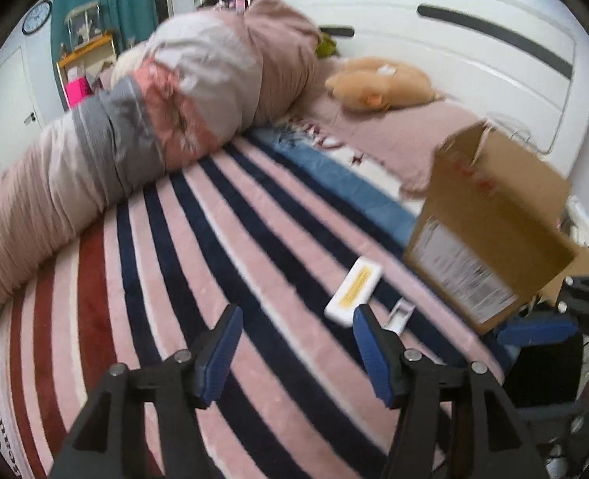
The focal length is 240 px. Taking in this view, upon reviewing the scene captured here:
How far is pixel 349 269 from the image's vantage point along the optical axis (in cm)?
28.9

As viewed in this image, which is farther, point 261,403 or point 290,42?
point 290,42

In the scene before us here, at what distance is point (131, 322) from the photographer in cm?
24.5

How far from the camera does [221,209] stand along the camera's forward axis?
1.244ft

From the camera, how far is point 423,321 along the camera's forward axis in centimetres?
23.4

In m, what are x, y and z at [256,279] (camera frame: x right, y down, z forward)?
(-0.047, 0.049, 0.286)

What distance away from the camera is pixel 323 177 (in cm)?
41.9

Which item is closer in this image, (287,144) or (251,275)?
(251,275)

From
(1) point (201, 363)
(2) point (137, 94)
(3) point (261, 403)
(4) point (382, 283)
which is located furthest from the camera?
(2) point (137, 94)

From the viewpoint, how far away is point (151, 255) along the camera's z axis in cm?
32.2

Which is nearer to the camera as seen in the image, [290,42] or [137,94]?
[137,94]

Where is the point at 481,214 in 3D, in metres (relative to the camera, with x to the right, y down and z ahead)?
(0.156, -0.022, 0.154)

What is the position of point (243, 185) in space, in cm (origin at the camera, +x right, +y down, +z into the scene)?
(-9.3, -9.9, 42.1)

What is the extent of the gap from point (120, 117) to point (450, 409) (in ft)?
2.149

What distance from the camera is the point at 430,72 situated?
53.9 centimetres

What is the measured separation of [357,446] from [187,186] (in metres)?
0.490

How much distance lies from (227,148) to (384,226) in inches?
15.76

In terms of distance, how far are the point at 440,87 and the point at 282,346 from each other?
0.827m

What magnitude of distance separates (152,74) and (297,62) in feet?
1.074

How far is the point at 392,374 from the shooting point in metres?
0.066

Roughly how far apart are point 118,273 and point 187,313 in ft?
0.523

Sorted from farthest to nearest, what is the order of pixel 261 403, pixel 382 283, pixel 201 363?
pixel 382 283
pixel 261 403
pixel 201 363

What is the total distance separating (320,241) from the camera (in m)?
0.322
